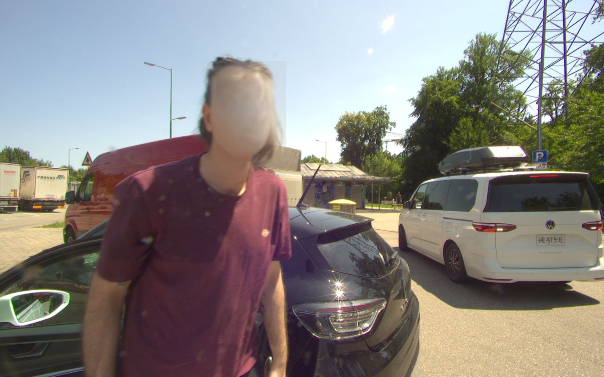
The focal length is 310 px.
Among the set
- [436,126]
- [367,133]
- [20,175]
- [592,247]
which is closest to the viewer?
[592,247]

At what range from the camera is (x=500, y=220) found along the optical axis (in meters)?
4.49

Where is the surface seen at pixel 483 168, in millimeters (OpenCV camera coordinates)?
(3097, -417, 5271)

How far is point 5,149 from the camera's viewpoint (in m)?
65.0

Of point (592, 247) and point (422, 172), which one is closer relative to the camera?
point (592, 247)

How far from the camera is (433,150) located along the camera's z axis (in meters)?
49.9

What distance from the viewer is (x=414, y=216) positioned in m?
7.47

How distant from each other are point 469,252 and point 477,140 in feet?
103

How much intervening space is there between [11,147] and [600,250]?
9187 centimetres

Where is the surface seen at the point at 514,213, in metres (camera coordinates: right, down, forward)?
(3.05, 0.27, 4.45)

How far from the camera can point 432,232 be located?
248 inches

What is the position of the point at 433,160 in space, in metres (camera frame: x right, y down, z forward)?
(20.63, -5.05, 48.51)

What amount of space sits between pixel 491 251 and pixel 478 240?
233mm

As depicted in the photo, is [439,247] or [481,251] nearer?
[481,251]

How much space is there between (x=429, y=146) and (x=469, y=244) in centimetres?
5061

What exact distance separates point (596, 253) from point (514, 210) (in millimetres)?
1244

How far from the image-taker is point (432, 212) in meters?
6.36

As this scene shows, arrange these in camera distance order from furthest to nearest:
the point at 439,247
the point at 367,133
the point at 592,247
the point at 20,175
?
the point at 367,133, the point at 20,175, the point at 439,247, the point at 592,247

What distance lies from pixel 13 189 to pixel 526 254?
3390 cm

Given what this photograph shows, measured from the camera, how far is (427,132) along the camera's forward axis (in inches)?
1965

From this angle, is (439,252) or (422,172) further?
(422,172)

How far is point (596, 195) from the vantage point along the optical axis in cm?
451

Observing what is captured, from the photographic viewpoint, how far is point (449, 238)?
5546 millimetres
